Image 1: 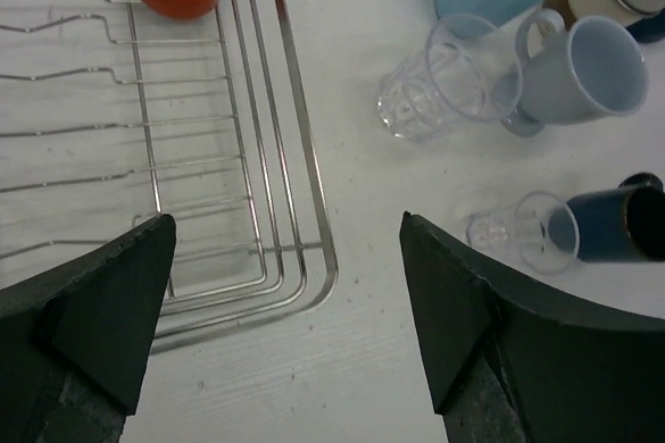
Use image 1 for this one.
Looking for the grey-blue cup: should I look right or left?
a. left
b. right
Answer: b
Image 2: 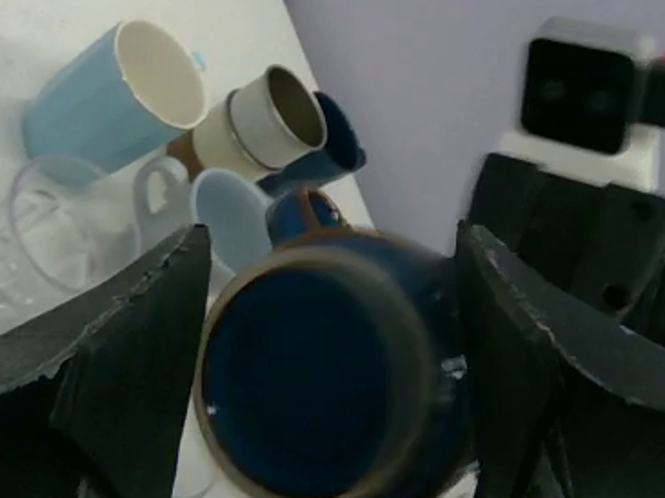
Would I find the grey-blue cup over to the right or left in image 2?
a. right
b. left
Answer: b
